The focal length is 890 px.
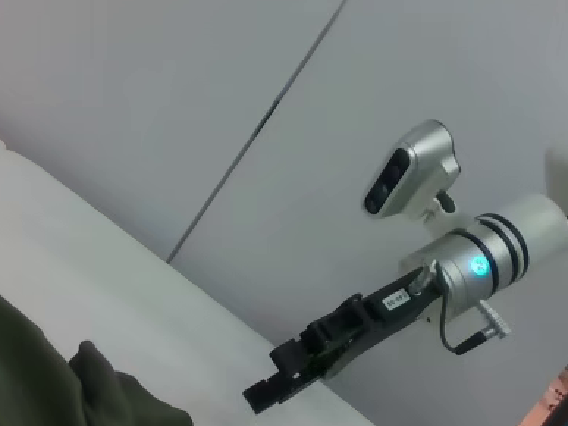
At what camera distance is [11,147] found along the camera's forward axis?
972mm

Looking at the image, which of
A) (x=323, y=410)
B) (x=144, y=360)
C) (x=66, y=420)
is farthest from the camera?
(x=323, y=410)

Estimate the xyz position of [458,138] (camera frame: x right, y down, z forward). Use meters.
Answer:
(0.170, -0.072, 0.882)

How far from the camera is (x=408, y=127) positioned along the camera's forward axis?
0.89 meters

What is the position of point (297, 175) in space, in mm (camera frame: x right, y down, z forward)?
(14, -38, 916)

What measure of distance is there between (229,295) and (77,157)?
22.3 cm

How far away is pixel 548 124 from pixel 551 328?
0.20 metres

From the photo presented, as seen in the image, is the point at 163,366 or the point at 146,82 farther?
the point at 146,82

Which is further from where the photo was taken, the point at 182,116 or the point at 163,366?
the point at 182,116

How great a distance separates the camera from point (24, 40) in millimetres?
964

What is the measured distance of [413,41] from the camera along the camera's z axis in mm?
885

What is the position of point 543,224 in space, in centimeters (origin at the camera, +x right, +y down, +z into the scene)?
(19.2, 0.8, 67.4)

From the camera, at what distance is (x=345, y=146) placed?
2.968ft

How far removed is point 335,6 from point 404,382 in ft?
1.26

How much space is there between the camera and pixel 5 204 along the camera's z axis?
2.507ft

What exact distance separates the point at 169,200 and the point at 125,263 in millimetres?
133

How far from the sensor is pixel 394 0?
0.89 m

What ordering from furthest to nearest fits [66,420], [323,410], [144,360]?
[323,410], [144,360], [66,420]

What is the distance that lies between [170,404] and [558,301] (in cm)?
43.4

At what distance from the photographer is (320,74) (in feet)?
2.97

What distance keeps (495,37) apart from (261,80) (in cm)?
23.0

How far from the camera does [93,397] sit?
0.50 metres

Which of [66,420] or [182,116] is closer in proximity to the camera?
[66,420]
